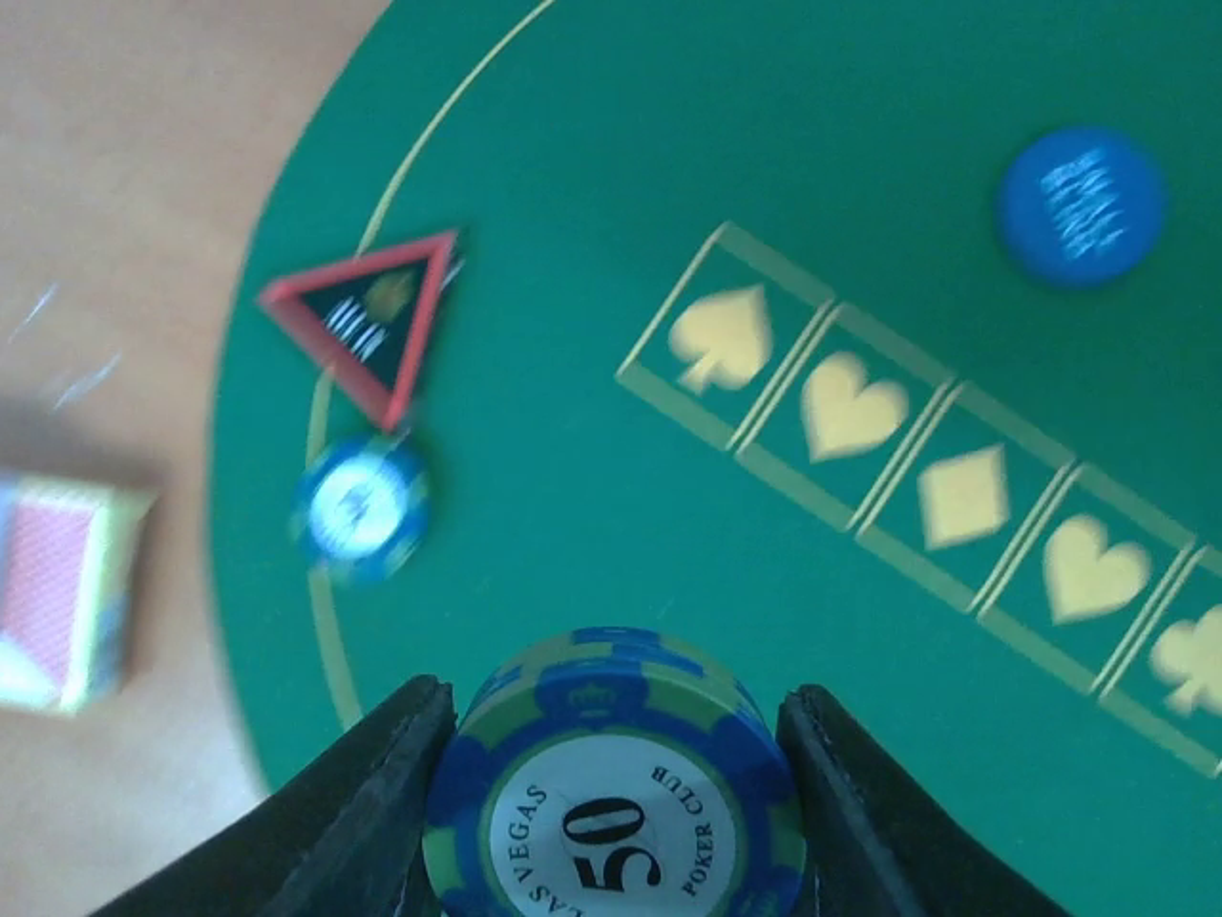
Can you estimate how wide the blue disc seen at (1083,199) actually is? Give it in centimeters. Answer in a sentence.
The blue disc seen at (1083,199) is approximately 5.1 cm in width.
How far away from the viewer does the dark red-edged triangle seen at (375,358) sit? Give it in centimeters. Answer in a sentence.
From the viewpoint of this photo, the dark red-edged triangle seen at (375,358) is 23.0 cm away.
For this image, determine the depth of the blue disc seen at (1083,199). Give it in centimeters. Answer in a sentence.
The camera sees the blue disc seen at (1083,199) at a depth of 23.2 cm.
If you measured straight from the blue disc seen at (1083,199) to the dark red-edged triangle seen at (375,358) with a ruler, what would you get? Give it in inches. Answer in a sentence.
The real-world distance between the blue disc seen at (1083,199) and the dark red-edged triangle seen at (375,358) is approximately 8.9 in.
